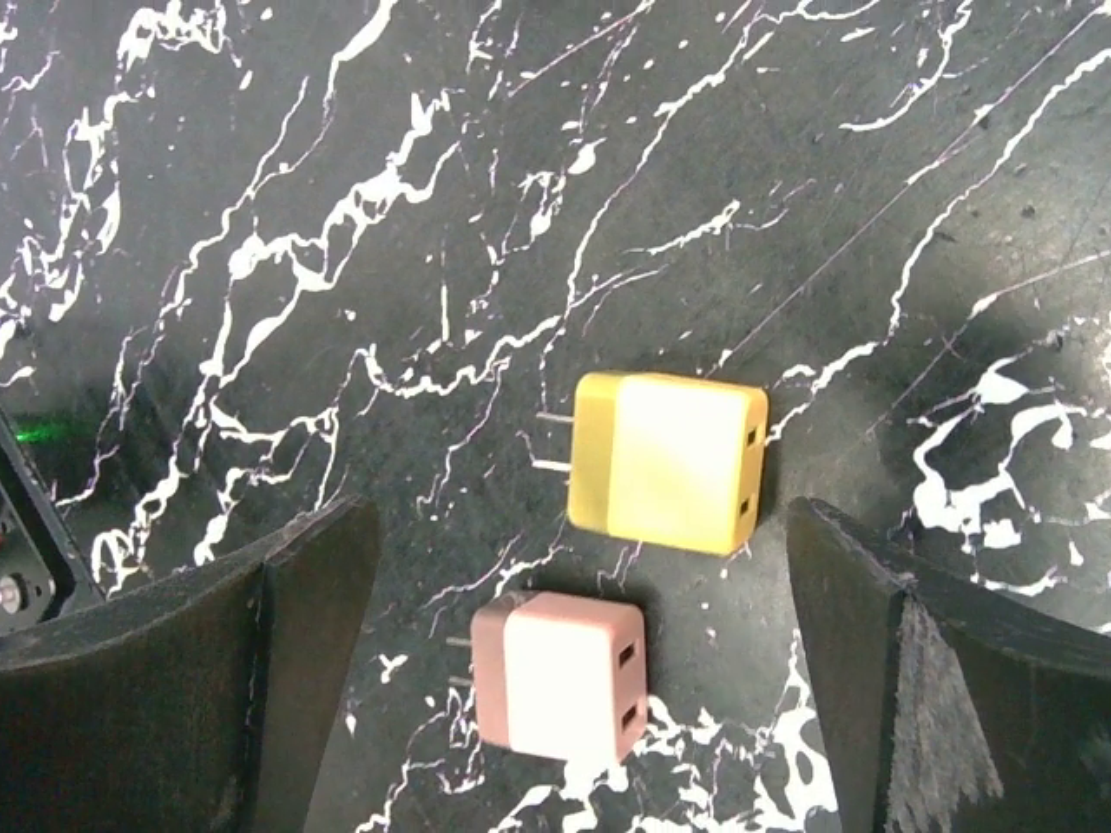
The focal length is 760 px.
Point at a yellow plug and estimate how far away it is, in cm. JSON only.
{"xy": [669, 429], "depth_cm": 18.1}
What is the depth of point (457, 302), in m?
0.239
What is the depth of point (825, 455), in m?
0.191
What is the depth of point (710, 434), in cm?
17.8
